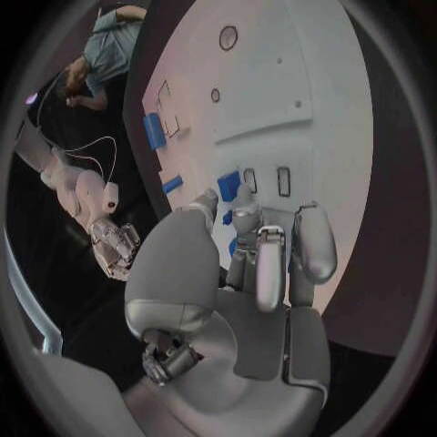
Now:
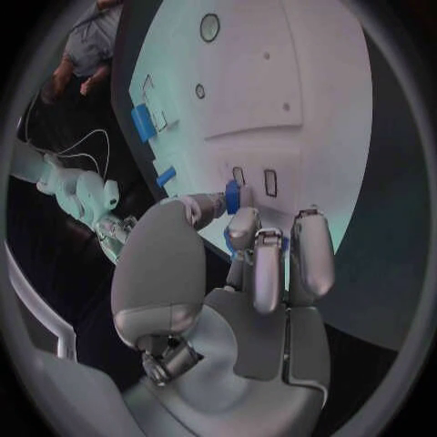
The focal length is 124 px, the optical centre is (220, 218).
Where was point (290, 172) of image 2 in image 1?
[303, 168]
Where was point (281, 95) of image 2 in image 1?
[293, 94]
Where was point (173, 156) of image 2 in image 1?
[181, 164]
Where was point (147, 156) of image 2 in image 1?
[153, 165]
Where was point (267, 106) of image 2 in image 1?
[280, 105]
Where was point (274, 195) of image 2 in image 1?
[287, 195]
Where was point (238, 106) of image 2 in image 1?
[252, 107]
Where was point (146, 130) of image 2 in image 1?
[155, 138]
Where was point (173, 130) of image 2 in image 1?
[183, 138]
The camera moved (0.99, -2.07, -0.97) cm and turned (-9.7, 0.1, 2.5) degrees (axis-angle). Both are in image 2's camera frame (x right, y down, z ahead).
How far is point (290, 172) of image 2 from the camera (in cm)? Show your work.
In image 1: (303, 168)
Lens distortion: too large to triangulate
Depth ≈ 9.1 cm
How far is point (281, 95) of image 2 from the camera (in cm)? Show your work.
In image 1: (293, 94)
Lens distortion: too large to triangulate
Depth ≈ 6.1 cm
